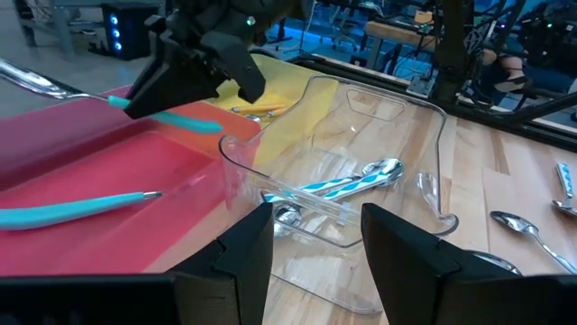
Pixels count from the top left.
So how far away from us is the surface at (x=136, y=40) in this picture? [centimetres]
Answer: 271.1 cm
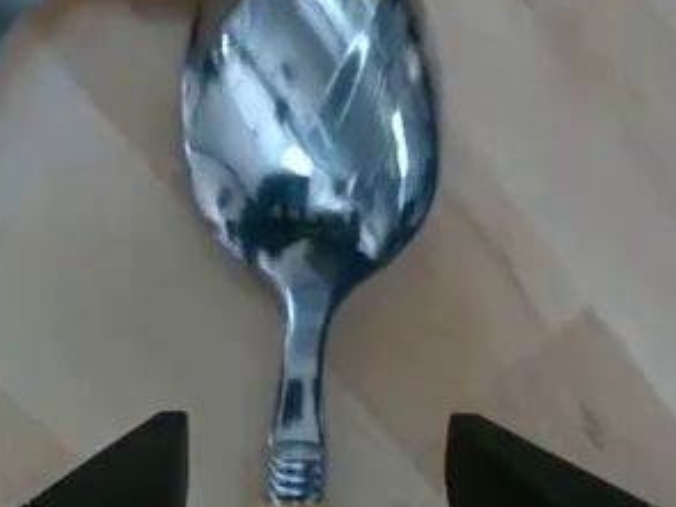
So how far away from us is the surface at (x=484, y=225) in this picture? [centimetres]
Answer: 13.9 cm
